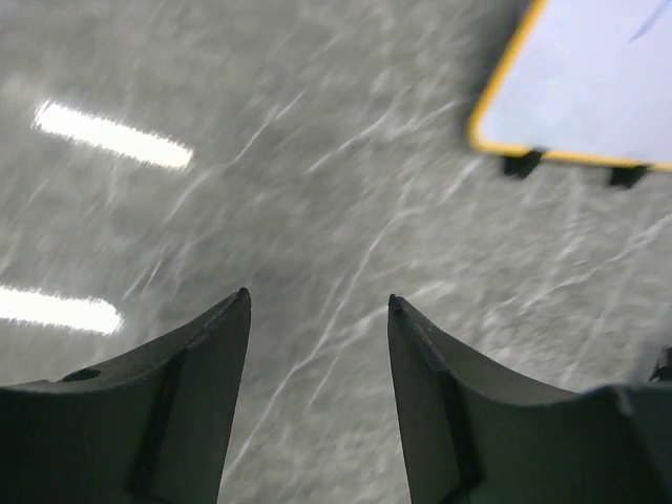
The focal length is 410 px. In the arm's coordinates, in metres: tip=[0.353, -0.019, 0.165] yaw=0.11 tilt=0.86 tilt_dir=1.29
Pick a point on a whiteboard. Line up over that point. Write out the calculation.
Whiteboard: pixel (580, 88)
Going straight down, the gripper lands at: (237, 257)
Gap right in the image ≈ 0.248 m
Gap up in the image ≈ 0.131 m
Image right, in the arm's axes = (cos(yaw), sin(yaw)) = (cos(0.11), sin(0.11)) = (0.994, 0.110)
Image up, in the arm's axes = (-sin(yaw), cos(yaw)) = (-0.110, 0.994)
Move = gap right × image right + gap up × image up = 0.248 × (0.994, 0.110) + 0.131 × (-0.110, 0.994) = (0.232, 0.157) m
Goal = tip + move = (0.353, -0.019) + (0.232, 0.157) = (0.585, 0.138) m
Length of the move = √(0.232² + 0.157²) = 0.280 m
Lined up to begin with (within 0.02 m)? 0.280 ≥ 0.02, so no
